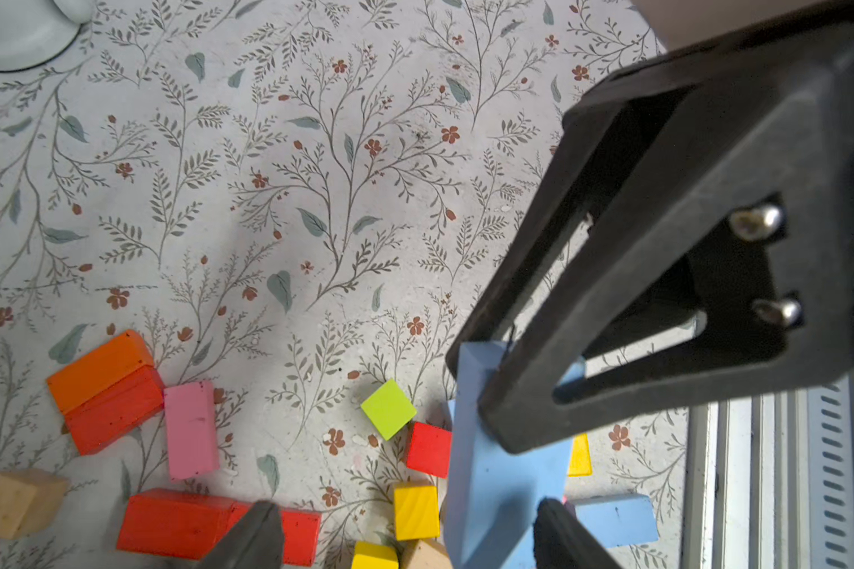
[request] So if I just push forward from here, do I pass within 1 cm of the light-blue bar at (493, 485)? (yes/no)
[reply] no
